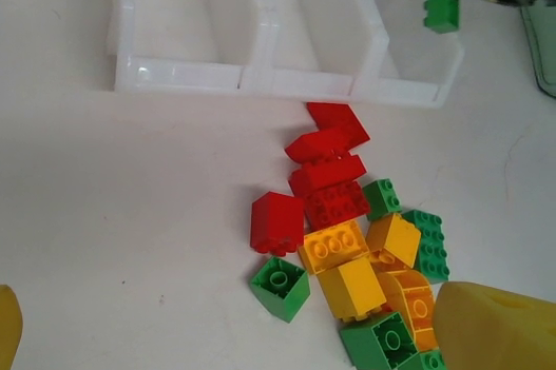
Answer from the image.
Suppose the green brick at <381, 196> leans over sideways onto the green lego at <280, 286>. Which side of the green brick at <381, 196> should be propped, right or left, camera's view?
A: right
B: left
-> B
Seen from the camera, is the motion left or right when the hand shifts sideways from where the red lego at <278, 214> is to where the green brick at <381, 196> is?
A: right
B: left
-> A
